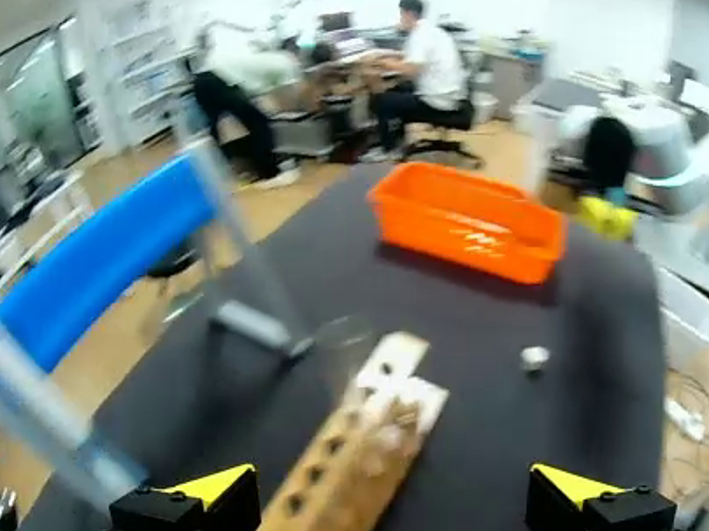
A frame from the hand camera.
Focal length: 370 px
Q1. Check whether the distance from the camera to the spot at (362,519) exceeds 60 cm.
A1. No.

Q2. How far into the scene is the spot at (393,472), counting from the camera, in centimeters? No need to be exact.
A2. 32 cm.

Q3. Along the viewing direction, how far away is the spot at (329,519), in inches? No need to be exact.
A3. 11 in.

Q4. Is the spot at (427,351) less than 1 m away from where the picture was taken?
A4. Yes.

